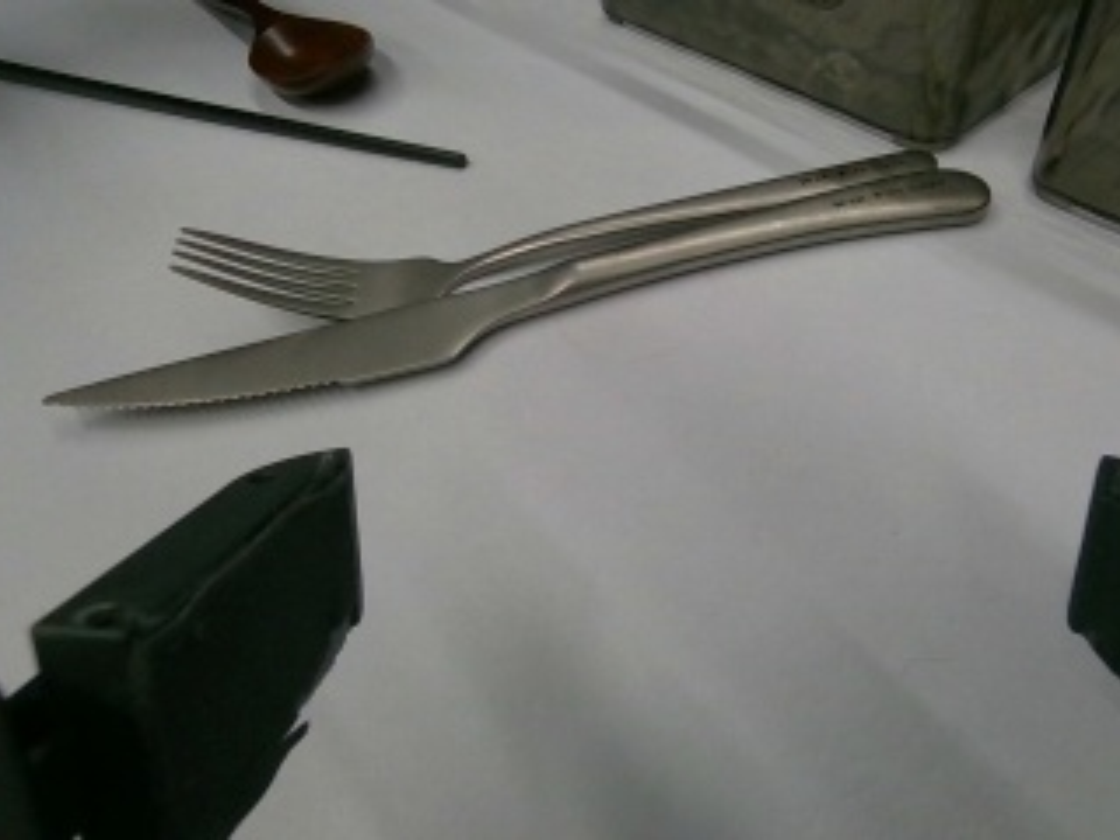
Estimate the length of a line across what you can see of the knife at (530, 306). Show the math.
Real size ≈ 20.8 cm
Edges: (136, 408), (986, 189)
Size in pixels = √((986 - 136)² + (408 - 189)²) = 878 px
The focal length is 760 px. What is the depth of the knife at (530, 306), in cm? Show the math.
Depth = focal length · real size / size in pixels = 760 · 20.8 / 878 = 18.0 cm
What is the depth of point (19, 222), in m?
0.24
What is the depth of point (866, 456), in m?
0.15
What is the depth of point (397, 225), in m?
0.22
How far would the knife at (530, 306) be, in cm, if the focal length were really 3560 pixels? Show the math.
Depth = focal length · real size / size in pixels = 3560 · 20.8 / 878 = 84.3 cm
